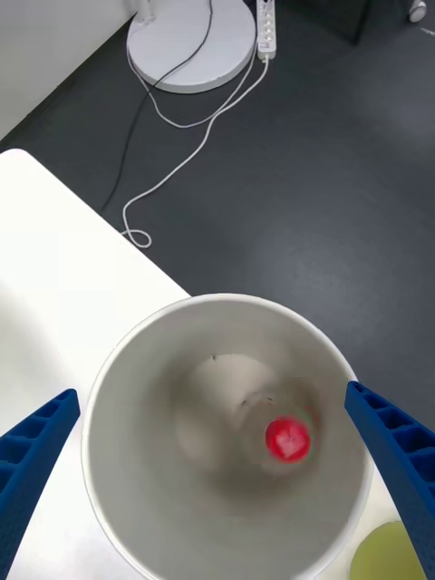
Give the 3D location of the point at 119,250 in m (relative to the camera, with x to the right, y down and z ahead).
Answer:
(-0.145, -0.065, 0.550)

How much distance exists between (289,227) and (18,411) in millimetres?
1079

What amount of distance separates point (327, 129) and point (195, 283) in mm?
826

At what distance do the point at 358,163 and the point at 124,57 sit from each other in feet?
3.841

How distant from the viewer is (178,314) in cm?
28.9

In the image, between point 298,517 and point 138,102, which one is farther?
point 138,102

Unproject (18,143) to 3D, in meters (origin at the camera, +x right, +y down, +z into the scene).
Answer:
(-0.863, -0.661, 1.562)

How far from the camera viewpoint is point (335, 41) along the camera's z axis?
5.094 ft

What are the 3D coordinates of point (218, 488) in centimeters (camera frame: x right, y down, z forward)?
(0.6, 21.5, 39.0)

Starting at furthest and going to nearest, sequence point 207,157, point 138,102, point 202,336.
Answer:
point 138,102 → point 207,157 → point 202,336

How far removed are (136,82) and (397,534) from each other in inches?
70.68

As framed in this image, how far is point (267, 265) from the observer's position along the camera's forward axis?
1.296 meters

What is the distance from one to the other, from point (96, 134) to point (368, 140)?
1130 mm

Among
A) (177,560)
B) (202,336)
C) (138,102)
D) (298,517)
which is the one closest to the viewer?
(177,560)

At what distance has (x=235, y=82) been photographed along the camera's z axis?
153.7 cm

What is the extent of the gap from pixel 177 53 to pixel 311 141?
0.716 metres

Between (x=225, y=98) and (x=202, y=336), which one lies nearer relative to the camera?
(x=202, y=336)

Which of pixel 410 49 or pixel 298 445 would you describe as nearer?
pixel 298 445

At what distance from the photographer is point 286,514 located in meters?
0.301

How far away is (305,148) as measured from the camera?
1.411 m

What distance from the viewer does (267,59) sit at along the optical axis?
1538mm

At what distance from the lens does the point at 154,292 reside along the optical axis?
528mm

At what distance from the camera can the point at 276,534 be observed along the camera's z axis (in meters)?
0.281
